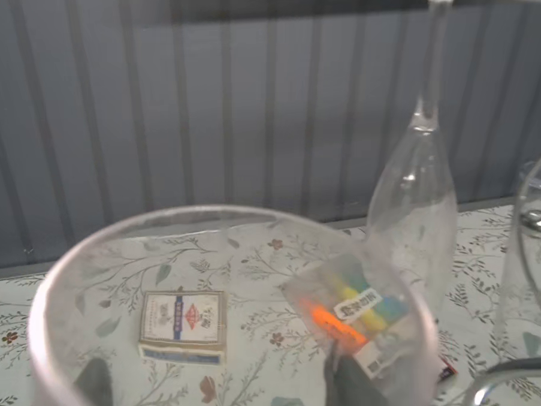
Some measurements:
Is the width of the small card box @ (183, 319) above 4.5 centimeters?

No

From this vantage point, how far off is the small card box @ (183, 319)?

111 millimeters or so.

